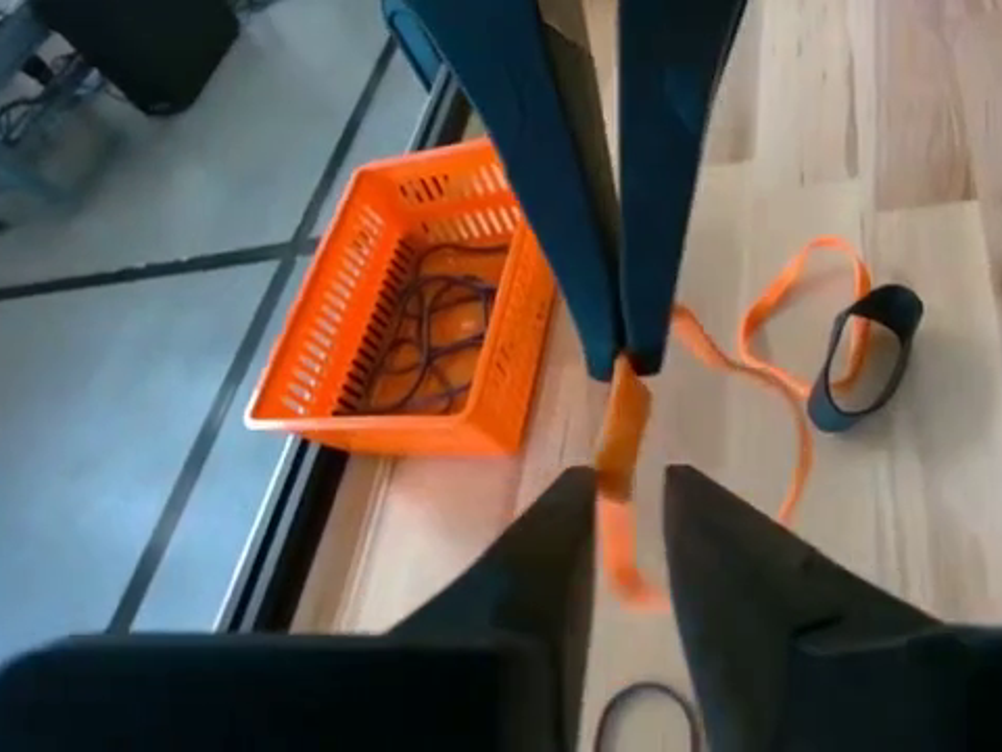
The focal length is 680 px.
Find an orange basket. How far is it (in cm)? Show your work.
Pixel: (428, 197)
Endpoints: (309, 271), (545, 324)
Size in pixels = √((545 − 309)² + (324 − 271)²) = 242 px
Actual size ≈ 11.5 cm
Depth = focal length × actual size ÷ size in pixels = 680 × 11.5 ÷ 242 = 32.3 cm
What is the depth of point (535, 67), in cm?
8.6
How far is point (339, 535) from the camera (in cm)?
30.1
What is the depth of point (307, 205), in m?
2.161
